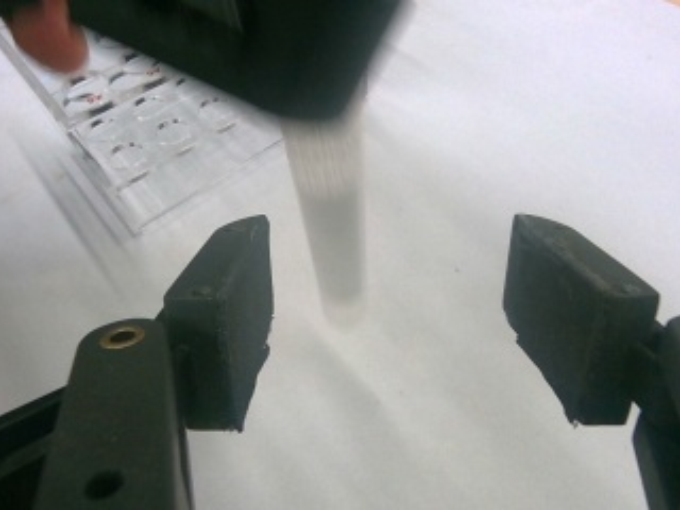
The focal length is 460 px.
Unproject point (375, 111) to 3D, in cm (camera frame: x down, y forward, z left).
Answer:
(-8.4, 26.9, -2.1)

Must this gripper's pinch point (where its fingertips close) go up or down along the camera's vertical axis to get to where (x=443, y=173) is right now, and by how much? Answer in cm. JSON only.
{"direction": "up", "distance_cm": 5.1}

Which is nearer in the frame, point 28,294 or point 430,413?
point 430,413

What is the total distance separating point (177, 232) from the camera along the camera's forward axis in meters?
0.227

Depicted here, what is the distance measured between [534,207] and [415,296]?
0.080 m

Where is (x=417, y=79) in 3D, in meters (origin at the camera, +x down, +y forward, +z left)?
(-0.109, 0.284, -0.048)

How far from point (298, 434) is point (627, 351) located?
0.127m

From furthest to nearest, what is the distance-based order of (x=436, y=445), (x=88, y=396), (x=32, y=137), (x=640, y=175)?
(x=32, y=137) > (x=640, y=175) > (x=436, y=445) > (x=88, y=396)

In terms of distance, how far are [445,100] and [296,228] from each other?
124 mm

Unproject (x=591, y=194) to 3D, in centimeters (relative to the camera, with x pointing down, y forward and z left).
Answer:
(-3.1, 22.8, -12.7)

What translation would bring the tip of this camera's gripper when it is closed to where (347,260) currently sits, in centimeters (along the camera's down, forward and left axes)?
(-0.6, 10.1, 0.9)

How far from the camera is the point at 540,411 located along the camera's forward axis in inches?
6.76

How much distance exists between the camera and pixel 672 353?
0.067 metres

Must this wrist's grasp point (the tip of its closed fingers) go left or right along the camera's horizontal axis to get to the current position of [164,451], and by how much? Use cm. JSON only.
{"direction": "left", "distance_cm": 3.3}

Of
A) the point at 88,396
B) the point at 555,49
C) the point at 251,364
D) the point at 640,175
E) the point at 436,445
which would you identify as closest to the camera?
the point at 88,396

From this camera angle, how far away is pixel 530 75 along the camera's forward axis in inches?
11.10

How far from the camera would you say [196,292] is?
0.075 meters

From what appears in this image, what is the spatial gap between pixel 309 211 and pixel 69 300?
0.381 feet

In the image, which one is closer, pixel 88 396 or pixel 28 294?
pixel 88 396

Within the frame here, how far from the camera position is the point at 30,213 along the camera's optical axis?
239mm

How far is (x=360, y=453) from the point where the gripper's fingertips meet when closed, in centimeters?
8.4

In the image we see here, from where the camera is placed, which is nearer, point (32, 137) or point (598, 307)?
point (598, 307)

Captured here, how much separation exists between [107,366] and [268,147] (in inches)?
8.02

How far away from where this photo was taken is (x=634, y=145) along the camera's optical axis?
0.245 meters

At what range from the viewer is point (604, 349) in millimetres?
75

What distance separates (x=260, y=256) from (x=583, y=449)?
0.143 m

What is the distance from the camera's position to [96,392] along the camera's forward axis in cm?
6.2
